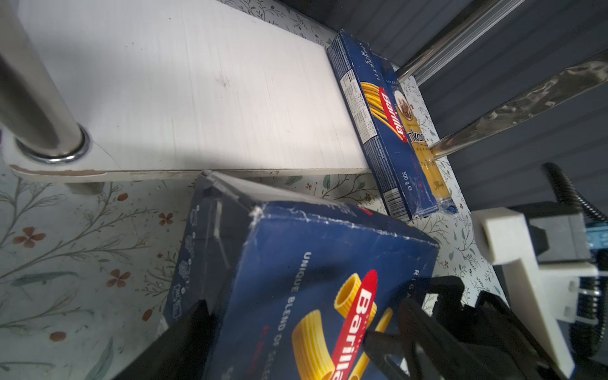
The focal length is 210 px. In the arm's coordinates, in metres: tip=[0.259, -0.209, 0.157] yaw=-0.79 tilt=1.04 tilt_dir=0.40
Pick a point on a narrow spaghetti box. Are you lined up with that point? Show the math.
Narrow spaghetti box: at (379, 132)
Where the gripper would land if lowered straight down: (298, 313)
Offset right in the picture ≈ 0.145 m
Offset up in the picture ≈ 0.190 m
Picture right, in the arm's axes = (cos(yaw), sin(yaw)) = (cos(-0.79), sin(-0.79)) = (0.704, -0.710)
Picture up, in the arm's axes = (-sin(yaw), cos(yaw)) = (0.710, 0.704)
Move = offset right × picture right + offset up × picture up = 0.145 × (0.704, -0.710) + 0.190 × (0.710, 0.704) = (0.237, 0.031) m
New position = tip + move = (0.259, -0.209) + (0.237, 0.031) = (0.496, -0.178) m
Distance to move = √(0.237² + 0.031²) = 0.239 m
Lined up (within 0.02 m)? 0.239 ≥ 0.02, so no
